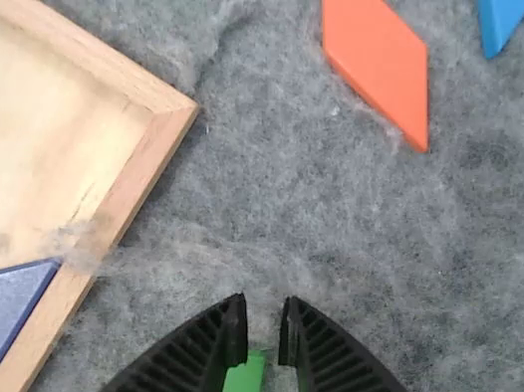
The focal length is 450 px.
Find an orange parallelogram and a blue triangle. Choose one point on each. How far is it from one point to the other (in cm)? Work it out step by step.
Orange parallelogram: at (376, 65), depth ≈ 15.3 cm
Blue triangle: at (500, 20), depth ≈ 15.8 cm
Gap in the image plane ≈ 4.8 cm
Depth gap = 15.8 − 15.3 = 0.5 cm
Total distance = √(gap in the image plane² + depth gap²) = √(4.8² + 0.5²) = 4.8 cm
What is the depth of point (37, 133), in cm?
14.8
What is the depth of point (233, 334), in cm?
11.9
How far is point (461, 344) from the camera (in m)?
0.17
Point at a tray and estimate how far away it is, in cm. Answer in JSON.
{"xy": [103, 130], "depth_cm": 14.8}
